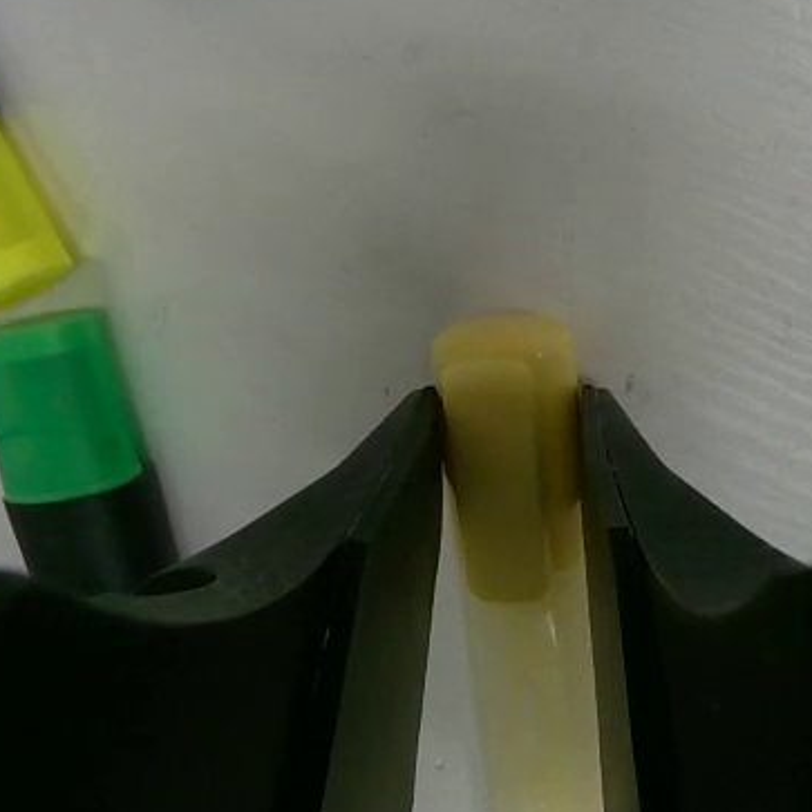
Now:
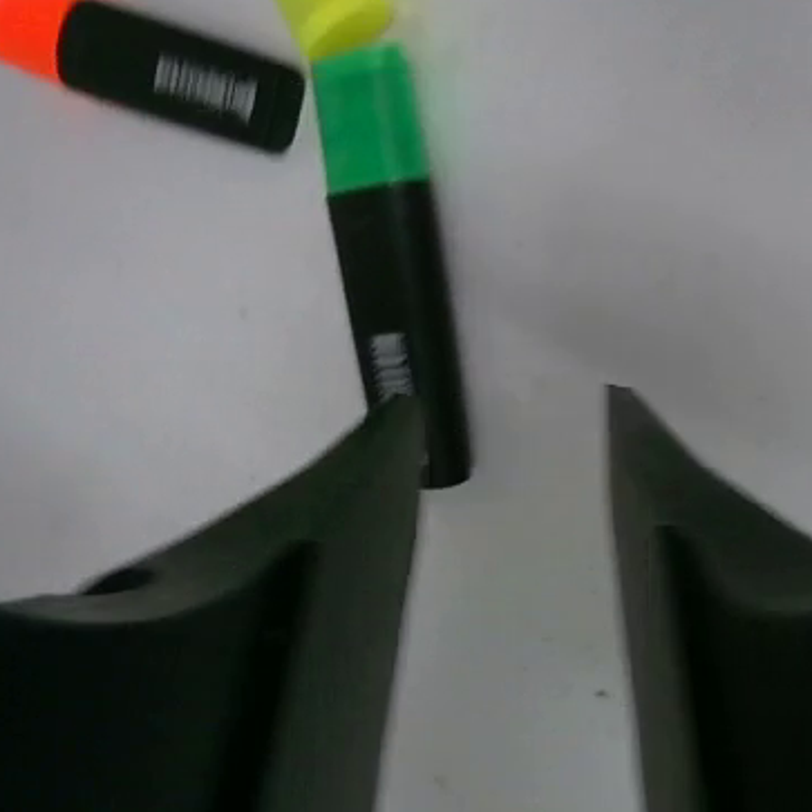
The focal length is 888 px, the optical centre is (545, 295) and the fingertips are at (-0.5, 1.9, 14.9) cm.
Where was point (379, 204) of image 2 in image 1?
[74, 522]
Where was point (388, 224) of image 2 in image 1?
[88, 546]
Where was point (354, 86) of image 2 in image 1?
[29, 375]
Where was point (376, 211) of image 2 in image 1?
[72, 530]
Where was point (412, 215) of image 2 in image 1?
[120, 529]
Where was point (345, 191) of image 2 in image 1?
[28, 503]
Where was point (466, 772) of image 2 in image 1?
out of view
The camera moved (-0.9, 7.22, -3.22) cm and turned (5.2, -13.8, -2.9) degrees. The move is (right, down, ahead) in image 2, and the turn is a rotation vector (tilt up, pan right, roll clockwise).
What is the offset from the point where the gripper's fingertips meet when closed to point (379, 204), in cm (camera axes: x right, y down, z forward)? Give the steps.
In image 1: (74, 522)
Lens distortion: small
Corrected for the turn = (74, 522) rotated by (-5.2, 13.8, 2.9) degrees = (302, 567)
Shift in y = 567 - 204 = 363 px
Pixels from centre = 567 - 295 = 272 px
Depth = (focal length × move down - pixels from centre × move ahead) / shift = (888 × 7.22 - 272 × (-3.22)) / 363 = (6411.36 - (-875.84)) / 363 = 7287.2 / 363 = 20.1 cm
Right of the camera = (x - centre x) × depth / focal length = (379 - 545) × 20.1 / 888 = -3.8 cm
Down from the camera = (y - centre y) × depth / focal length = (204 - 295) × 20.1 / 888 = -2.1 cm
From the fingertips = (right, down, depth) - fingertips = (-3.8, -2.1, 20.1) - (-0.5, 1.9, 14.9) = (-3.3, -4.0, 5.2) cm
Would closing now pinch that exact spot? no
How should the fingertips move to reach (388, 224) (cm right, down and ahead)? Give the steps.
In image 1: (88, 546)
Lens distortion: small
Corrected for the turn = (88, 546) rotated by (-5.2, 13.8, 2.9) degrees = (312, 592)
Shift in y = 592 - 224 = 368 px
Pixels from centre = 592 - 295 = 297 px
Depth = (focal length × move down - pixels from centre × move ahead) / shift = (888 × 7.22 - 297 × (-3.22)) / 368 = (6411.36 - (-956.34)) / 368 = 7367.7 / 368 = 20.0 cm
Right of the camera = (x - centre x) × depth / focal length = (388 - 545) × 20.0 / 888 = -3.5 cm
Down from the camera = (y - centre y) × depth / focal length = (224 - 295) × 20.0 / 888 = -1.6 cm
From the fingertips = (right, down, depth) - fingertips = (-3.5, -1.6, 20.0) - (-0.5, 1.9, 14.9) = (-3.0, -3.5, 5.1) cm
Would closing now pinch that exact spot? no
